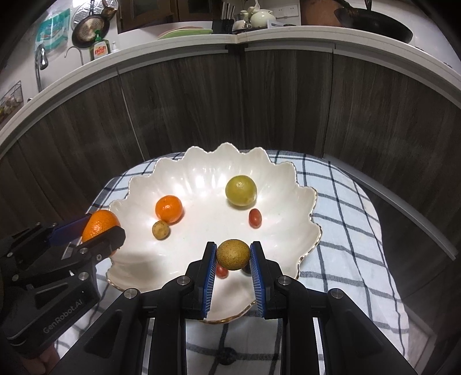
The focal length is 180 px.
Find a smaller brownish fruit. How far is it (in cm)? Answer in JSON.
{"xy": [161, 230], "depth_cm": 23.9}
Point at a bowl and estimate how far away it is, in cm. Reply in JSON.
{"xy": [305, 196], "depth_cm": 21.7}
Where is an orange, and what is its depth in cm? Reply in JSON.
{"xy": [99, 225], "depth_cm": 12.0}
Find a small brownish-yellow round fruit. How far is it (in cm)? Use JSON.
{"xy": [232, 254], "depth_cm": 10.6}
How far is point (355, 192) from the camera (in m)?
0.288
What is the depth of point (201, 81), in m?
0.517
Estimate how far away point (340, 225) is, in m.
0.240
